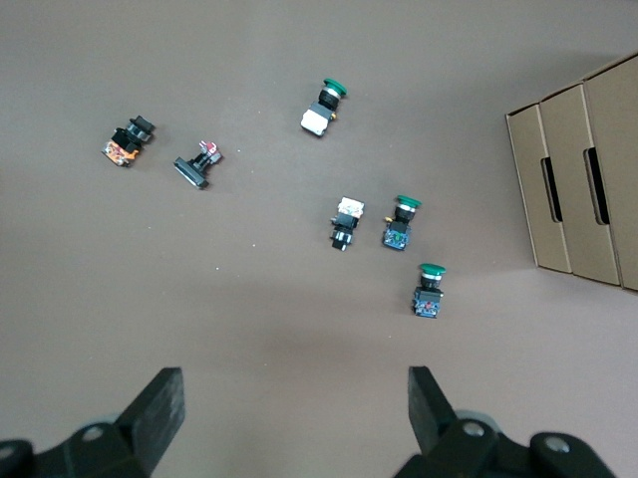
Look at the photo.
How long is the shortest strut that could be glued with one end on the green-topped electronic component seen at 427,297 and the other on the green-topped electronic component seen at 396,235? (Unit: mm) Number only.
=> 37
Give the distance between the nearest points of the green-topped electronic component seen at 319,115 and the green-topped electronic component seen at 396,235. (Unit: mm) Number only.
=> 145
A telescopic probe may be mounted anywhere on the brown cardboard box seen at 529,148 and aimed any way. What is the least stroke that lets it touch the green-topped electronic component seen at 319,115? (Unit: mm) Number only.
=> 242
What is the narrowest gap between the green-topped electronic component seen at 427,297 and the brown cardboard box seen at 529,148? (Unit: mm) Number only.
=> 143
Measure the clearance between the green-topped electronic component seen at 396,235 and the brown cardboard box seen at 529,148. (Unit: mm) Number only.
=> 156
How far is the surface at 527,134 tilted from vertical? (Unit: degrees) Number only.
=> 0
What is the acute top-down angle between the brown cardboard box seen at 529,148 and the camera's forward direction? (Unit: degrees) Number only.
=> 15
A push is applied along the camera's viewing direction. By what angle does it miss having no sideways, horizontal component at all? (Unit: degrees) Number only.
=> 5
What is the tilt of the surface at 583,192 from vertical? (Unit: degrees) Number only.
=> 1
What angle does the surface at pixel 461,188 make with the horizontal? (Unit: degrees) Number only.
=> 0
